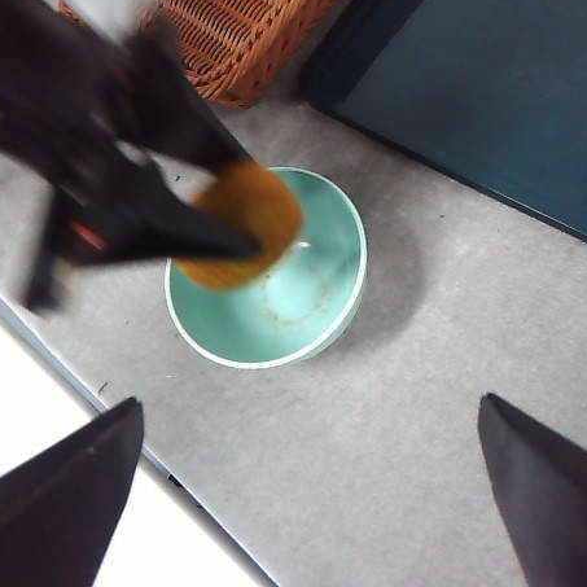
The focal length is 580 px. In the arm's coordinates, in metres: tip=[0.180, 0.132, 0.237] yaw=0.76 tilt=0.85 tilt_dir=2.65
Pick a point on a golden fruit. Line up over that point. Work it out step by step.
Golden fruit: at (239, 224)
Spot straight below the gripper: (444, 490)
Gap right in the picture ≈ -0.066 m
Gap up in the picture ≈ 0.104 m
Picture right, in the arm's axes = (cos(yaw), sin(yaw)) = (cos(0.76), sin(0.76)) = (0.725, 0.689)
Picture up, in the arm's axes = (-sin(yaw), cos(yaw)) = (-0.689, 0.725)
Move = gap right × picture right + gap up × picture up = -0.066 × (0.725, 0.689) + 0.104 × (-0.689, 0.725) = (-0.120, 0.030) m
Goal = tip + move = (0.180, 0.132) + (-0.120, 0.030) = (0.060, 0.162) m
Distance to move = √((-0.120)² + 0.030²) = 0.124 m
Lined up before moving (within 0.02 m)? 0.124 ≥ 0.02, so no
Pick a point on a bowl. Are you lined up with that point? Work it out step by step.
Bowl: at (314, 316)
Spot straight below the gripper: (444, 490)
Gap right in the picture ≈ -0.070 m
Gap up in the picture ≈ 0.101 m
Picture right, in the arm's axes = (cos(yaw), sin(yaw)) = (cos(0.76), sin(0.76)) = (0.725, 0.689)
Picture up, in the arm's axes = (-sin(yaw), cos(yaw)) = (-0.689, 0.725)
Move = gap right × picture right + gap up × picture up = -0.070 × (0.725, 0.689) + 0.101 × (-0.689, 0.725) = (-0.120, 0.025) m
Goal = tip + move = (0.180, 0.132) + (-0.120, 0.025) = (0.060, 0.157) m
Distance to move = √((-0.120)² + 0.025²) = 0.123 m
Lined up (within 0.02 m)? 0.123 ≥ 0.02, so no
